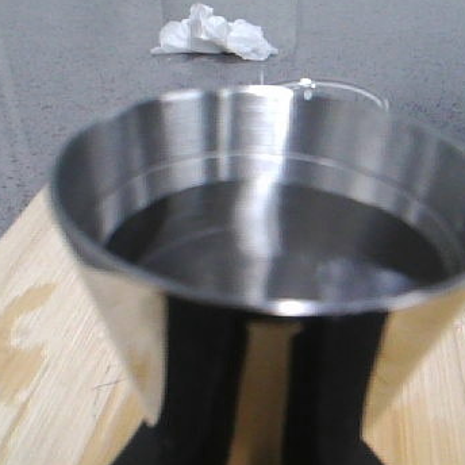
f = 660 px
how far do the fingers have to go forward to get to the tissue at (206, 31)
Roughly 41.7 cm.

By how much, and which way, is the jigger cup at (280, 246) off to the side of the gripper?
About 0.5 cm right, I think.

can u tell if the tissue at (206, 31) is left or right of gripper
Confirmed: left.

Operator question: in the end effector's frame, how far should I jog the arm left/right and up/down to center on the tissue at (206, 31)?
Go 2.4 cm left and 4.8 cm up.

